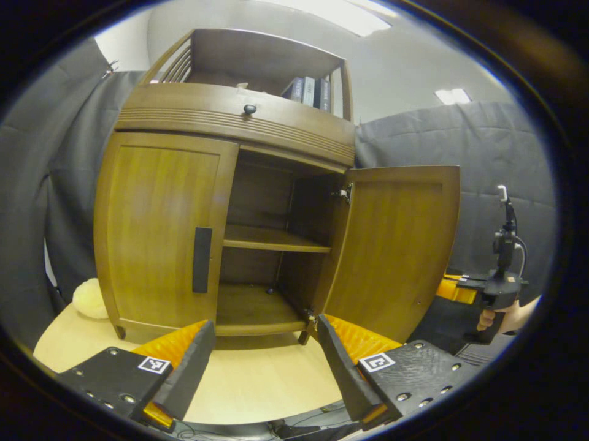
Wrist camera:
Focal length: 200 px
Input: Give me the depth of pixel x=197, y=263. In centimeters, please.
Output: 34.2
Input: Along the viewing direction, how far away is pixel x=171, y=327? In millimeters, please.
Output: 334
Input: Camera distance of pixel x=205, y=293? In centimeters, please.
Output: 35.5
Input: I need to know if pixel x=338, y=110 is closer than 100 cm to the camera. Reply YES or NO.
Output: YES
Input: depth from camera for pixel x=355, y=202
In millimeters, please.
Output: 428
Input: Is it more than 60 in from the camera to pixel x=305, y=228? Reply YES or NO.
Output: NO
